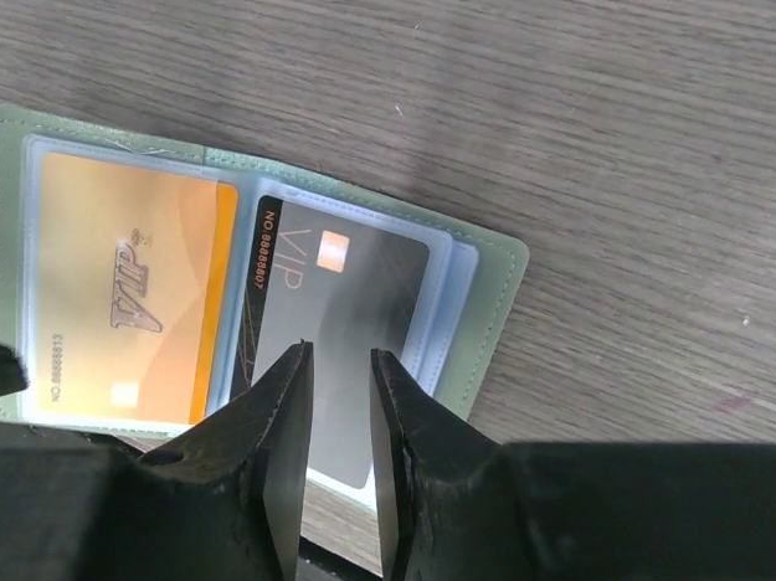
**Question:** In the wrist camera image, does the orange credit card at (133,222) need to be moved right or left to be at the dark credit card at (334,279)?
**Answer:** right

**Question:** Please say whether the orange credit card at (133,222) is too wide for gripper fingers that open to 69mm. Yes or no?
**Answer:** no

